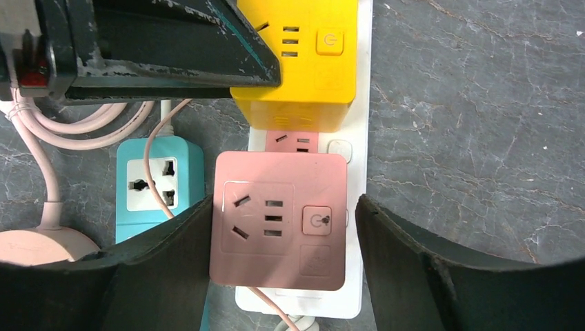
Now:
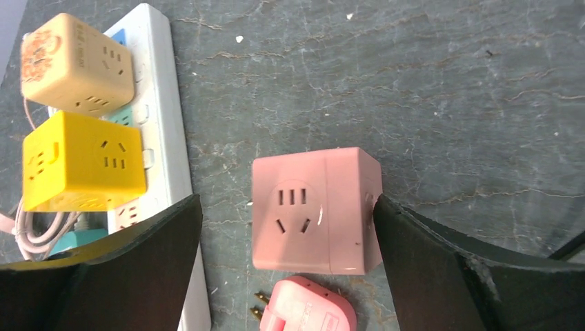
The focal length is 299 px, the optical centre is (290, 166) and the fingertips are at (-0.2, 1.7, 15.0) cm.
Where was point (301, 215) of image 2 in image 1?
out of view
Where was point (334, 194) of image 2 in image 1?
out of view
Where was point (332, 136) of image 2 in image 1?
[542, 135]
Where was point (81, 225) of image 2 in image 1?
[168, 130]
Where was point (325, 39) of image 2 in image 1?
[551, 43]
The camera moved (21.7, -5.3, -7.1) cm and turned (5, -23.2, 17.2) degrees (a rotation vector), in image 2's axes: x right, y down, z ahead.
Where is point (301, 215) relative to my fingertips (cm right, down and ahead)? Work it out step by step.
In image 1: out of view, so can't triangulate
Estimated depth ≈ 14.5 cm
Right of the camera = (x - centre x) · depth / focal length = (301 - 290) · 14.5 / 299 = 0.5 cm
Down from the camera = (y - centre y) · depth / focal length = (215 - 166) · 14.5 / 299 = 2.4 cm
Offset = (right, down, depth) - fingertips = (0.5, 2.4, 14.5) - (-0.2, 1.7, 15.0) = (0.7, 0.7, -0.5) cm
Between the fingers? yes
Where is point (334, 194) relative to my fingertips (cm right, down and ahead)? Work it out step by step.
In image 1: out of view, so can't triangulate
Estimated depth ≈ 13.9 cm
Right of the camera = (x - centre x) · depth / focal length = (334 - 290) · 13.9 / 299 = 2.0 cm
Down from the camera = (y - centre y) · depth / focal length = (194 - 166) · 13.9 / 299 = 1.3 cm
Offset = (right, down, depth) - fingertips = (2.0, 1.3, 13.9) - (-0.2, 1.7, 15.0) = (2.2, -0.4, -1.1) cm
Between the fingers? maybe
